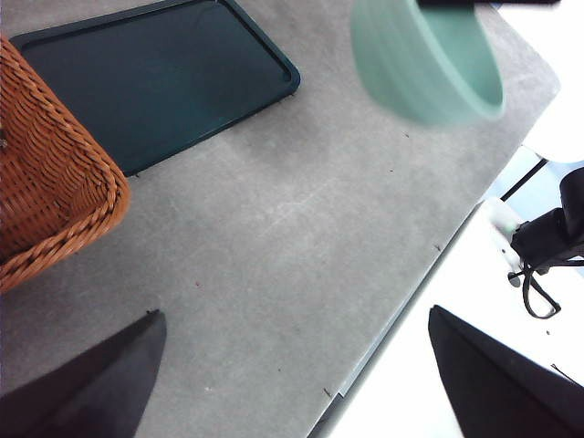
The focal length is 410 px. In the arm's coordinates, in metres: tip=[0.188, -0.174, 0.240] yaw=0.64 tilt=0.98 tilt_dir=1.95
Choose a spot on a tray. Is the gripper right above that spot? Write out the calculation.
Tray: at (154, 73)
Going straight down, the gripper lands at: (192, 419)
Gap right in the picture ≈ -0.082 m
Gap up in the picture ≈ 0.310 m
Picture right, in the arm's axes = (cos(yaw), sin(yaw)) = (cos(0.64), sin(0.64)) = (0.802, 0.597)
Picture up, in the arm's axes = (-sin(yaw), cos(yaw)) = (-0.597, 0.802)
Move = gap right * picture right + gap up * picture up = -0.082 * (0.802, 0.597) + 0.310 * (-0.597, 0.802) = (-0.251, 0.200) m
Goal = tip + move = (0.188, -0.174) + (-0.251, 0.200) = (-0.063, 0.026) m
Distance to move = sqrt((-0.251)^2 + 0.200^2) = 0.321 m
Lined up (within 0.02 m)? 0.321 >= 0.02, so no
